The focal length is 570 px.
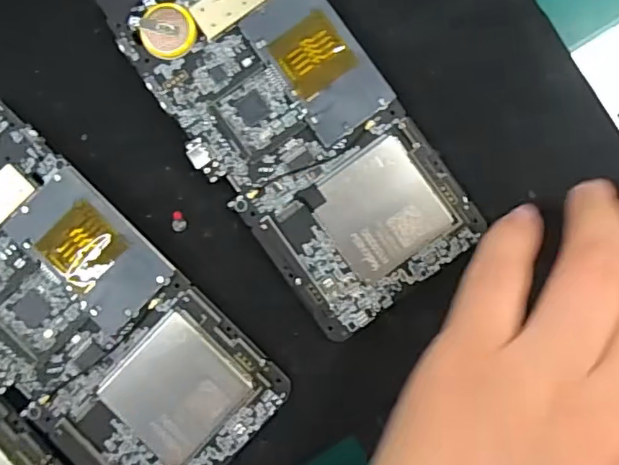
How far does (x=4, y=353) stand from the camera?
0.216m

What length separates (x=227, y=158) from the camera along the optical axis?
0.688 feet

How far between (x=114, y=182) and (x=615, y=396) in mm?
177

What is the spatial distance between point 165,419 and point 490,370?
0.120 meters

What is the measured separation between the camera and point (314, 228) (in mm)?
213

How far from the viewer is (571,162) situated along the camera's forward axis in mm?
214

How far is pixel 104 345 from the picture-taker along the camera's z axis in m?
0.216

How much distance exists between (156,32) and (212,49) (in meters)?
0.021

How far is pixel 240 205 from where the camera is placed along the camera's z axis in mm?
212

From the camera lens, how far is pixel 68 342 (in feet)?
0.708

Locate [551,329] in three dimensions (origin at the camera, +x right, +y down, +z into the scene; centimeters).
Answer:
(6.5, 2.5, 15.6)

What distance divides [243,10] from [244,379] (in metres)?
0.135

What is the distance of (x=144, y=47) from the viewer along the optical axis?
0.204 meters

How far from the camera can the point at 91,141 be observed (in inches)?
8.61

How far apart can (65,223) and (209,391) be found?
80mm

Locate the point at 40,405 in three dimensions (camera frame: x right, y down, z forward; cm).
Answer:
(-9.6, 5.9, 21.7)

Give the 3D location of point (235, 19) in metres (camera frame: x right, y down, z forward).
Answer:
(-0.028, -0.079, 0.201)

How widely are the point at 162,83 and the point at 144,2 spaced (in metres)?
0.031
